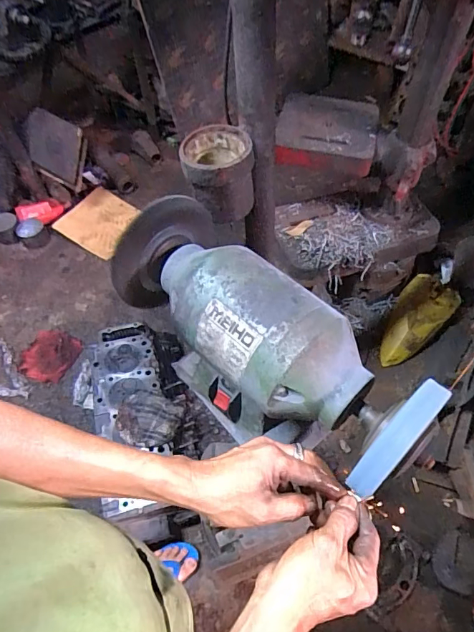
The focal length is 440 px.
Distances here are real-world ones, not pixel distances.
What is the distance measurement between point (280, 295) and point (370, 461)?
0.18 m

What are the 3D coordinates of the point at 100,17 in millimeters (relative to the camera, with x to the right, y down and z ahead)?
(-539, -1190, 1910)

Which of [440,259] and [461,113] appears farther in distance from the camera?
[461,113]

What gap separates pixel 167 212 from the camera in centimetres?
51.0

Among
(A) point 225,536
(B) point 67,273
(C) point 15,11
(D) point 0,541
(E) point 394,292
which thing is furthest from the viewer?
(B) point 67,273

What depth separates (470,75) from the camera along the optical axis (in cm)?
218.8

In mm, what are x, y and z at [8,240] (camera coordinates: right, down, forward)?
(-936, -304, 1922)

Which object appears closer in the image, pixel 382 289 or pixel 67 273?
pixel 382 289

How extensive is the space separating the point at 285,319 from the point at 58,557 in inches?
10.18

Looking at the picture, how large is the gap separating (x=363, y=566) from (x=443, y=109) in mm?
2679

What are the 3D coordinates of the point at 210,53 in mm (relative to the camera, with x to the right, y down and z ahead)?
(-106, -1110, 1982)

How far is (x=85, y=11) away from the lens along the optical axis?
1923 mm

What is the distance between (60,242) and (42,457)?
5.630 feet

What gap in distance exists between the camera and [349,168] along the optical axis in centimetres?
139.9

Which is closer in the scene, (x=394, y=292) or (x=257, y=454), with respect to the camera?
(x=257, y=454)

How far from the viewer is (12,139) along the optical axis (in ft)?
6.11

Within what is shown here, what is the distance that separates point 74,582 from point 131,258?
0.33 m

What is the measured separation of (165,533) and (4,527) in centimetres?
96.5

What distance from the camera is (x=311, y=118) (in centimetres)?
147.6

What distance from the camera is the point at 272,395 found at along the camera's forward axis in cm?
41.1

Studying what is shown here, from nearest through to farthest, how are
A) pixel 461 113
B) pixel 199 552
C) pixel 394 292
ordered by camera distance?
pixel 199 552, pixel 394 292, pixel 461 113

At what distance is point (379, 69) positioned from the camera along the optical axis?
2.45 metres

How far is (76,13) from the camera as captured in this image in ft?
6.30
